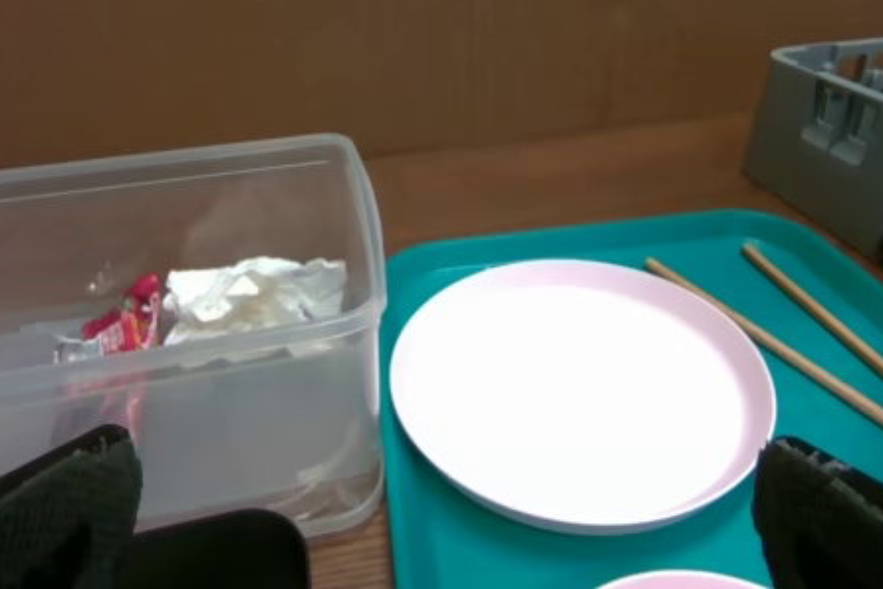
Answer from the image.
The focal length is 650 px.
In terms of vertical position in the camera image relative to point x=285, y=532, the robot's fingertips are further up.
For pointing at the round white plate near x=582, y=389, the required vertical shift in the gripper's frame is down.
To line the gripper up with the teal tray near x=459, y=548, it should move 0.2 inches right and 6.4 inches down.
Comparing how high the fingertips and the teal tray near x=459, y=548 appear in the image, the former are higher.
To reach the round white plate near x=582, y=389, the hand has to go right.
